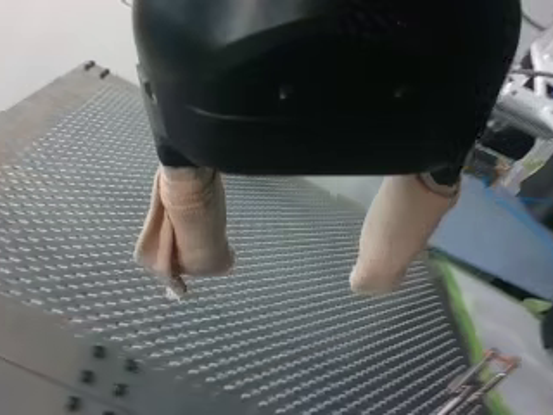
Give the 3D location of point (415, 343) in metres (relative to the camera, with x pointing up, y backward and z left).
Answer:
(-0.204, -0.790, -0.209)

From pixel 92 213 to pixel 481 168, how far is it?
1.600 feet

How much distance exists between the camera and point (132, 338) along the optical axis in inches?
19.64

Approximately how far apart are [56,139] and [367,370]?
51.7 centimetres

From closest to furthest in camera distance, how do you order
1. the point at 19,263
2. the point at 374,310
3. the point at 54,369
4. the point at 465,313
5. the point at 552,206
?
the point at 54,369, the point at 19,263, the point at 374,310, the point at 465,313, the point at 552,206

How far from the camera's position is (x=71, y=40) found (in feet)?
4.76

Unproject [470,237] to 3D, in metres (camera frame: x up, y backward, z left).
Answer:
(-0.075, -1.303, -0.478)

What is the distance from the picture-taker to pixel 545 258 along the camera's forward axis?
55.79 inches

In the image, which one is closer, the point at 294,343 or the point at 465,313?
the point at 294,343

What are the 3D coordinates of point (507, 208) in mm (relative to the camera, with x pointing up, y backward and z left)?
(-3, -1561, -677)

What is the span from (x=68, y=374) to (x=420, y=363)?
501 millimetres

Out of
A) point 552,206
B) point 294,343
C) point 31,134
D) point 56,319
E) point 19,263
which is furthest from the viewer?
point 552,206

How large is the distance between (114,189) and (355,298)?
0.39 metres

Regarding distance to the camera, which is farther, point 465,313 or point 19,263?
point 465,313

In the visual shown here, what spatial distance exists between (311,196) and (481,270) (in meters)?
0.46

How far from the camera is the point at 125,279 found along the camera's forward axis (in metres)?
0.56

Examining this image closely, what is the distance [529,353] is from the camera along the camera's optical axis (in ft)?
3.35

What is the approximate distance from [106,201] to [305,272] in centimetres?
30.5

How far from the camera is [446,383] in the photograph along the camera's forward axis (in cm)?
74.5

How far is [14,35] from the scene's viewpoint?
144.4 cm

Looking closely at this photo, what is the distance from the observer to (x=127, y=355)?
47.8cm

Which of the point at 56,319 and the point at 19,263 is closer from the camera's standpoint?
the point at 56,319

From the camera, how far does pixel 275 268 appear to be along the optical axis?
74.7 centimetres
